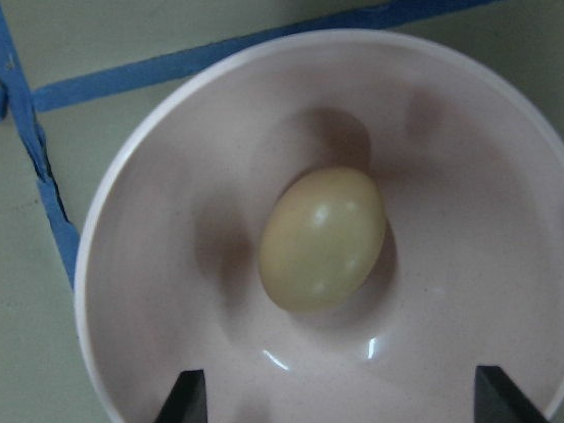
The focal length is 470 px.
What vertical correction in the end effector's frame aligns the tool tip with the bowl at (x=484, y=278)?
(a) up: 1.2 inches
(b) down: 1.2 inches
(a) up: 1.2 inches
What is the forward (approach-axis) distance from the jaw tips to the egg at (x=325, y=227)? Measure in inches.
0.5 inches
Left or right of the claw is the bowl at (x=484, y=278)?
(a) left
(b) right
(b) right
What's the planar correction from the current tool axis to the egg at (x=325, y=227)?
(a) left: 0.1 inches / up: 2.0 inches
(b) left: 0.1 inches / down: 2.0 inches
(a) left: 0.1 inches / up: 2.0 inches
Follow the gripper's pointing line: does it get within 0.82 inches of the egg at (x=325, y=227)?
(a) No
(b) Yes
(a) No
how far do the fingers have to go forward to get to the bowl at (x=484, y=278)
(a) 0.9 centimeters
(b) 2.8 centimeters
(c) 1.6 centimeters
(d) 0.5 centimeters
(b) 2.8 centimeters
